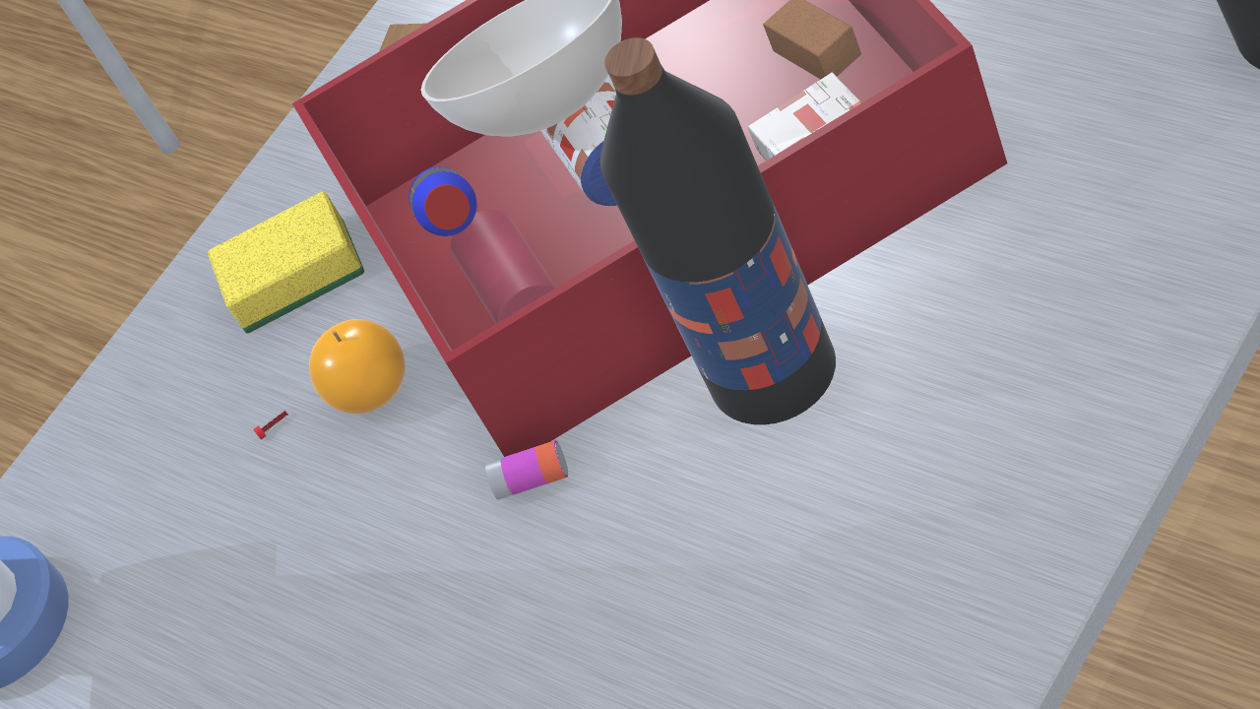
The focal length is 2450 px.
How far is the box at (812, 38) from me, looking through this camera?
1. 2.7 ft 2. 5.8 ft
2
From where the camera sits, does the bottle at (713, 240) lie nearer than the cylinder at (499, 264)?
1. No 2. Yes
2
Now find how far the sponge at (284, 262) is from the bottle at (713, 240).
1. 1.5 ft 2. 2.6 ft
1
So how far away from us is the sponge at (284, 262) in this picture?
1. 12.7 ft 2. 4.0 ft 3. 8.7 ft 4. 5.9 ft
4
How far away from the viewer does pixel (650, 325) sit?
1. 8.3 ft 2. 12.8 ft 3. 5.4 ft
3
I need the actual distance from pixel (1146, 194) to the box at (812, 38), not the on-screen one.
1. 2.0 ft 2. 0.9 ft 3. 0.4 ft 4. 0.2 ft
2
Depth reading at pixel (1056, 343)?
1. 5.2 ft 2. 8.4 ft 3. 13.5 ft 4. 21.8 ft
1
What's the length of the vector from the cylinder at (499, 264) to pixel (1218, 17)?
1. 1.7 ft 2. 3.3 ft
1
